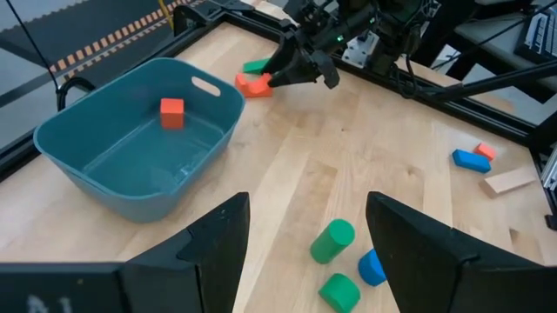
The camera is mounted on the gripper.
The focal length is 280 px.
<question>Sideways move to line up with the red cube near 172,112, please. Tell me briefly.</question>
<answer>0.159 m to the left, approximately.</answer>
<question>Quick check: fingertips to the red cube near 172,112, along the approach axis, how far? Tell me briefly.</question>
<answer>About 0.288 m.</answer>
